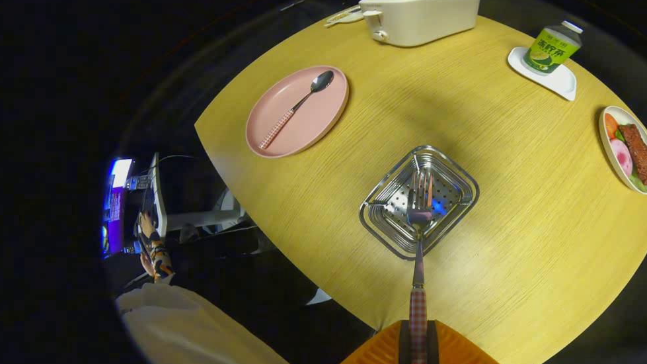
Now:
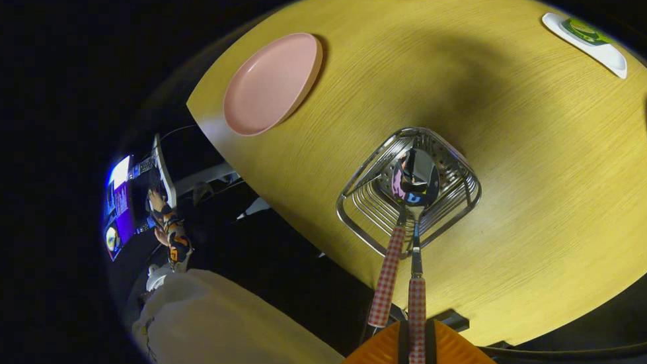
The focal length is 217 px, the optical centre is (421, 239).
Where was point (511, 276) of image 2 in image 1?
[510, 295]
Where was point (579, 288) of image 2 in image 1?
[576, 300]
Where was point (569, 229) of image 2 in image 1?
[552, 242]
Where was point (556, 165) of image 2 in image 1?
[529, 187]
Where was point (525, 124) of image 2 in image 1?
[500, 157]
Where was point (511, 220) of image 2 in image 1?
[501, 239]
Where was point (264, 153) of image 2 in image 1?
[272, 184]
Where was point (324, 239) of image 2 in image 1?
[324, 274]
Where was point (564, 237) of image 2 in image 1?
[549, 250]
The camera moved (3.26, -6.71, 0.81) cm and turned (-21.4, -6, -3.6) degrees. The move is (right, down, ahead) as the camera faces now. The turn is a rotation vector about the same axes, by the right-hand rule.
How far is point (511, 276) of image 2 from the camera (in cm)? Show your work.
Same point in image 1: (510, 295)
Lens distortion: too large to triangulate
Estimated depth ≈ 29.0 cm
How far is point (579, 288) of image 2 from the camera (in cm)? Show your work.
Same point in image 1: (576, 300)
Lens distortion: too large to triangulate
Estimated depth ≈ 29.1 cm
